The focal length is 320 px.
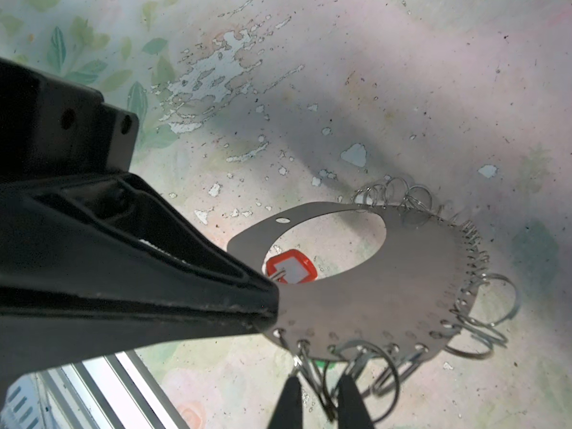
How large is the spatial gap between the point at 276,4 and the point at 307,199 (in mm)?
175

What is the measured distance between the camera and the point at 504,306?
22.0cm

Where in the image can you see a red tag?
(290,269)

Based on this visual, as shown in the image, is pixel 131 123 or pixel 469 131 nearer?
pixel 131 123

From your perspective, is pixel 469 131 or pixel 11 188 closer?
pixel 11 188

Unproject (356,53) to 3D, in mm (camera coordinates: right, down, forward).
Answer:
(61, -129, 270)

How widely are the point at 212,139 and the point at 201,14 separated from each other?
12.0 cm

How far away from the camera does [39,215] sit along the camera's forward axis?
8.5 centimetres

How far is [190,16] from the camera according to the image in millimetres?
323

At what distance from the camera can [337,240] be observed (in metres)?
0.259

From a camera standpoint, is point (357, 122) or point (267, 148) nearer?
point (357, 122)

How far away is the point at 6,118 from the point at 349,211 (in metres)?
0.207

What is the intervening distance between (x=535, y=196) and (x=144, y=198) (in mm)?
253

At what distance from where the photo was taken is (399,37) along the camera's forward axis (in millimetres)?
261

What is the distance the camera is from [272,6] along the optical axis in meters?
0.298

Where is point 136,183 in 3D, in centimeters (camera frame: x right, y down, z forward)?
(-6.0, -1.2, 13.8)

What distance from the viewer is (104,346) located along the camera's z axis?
0.097m

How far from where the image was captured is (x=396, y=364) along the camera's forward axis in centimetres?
10.3

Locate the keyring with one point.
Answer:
(394, 285)
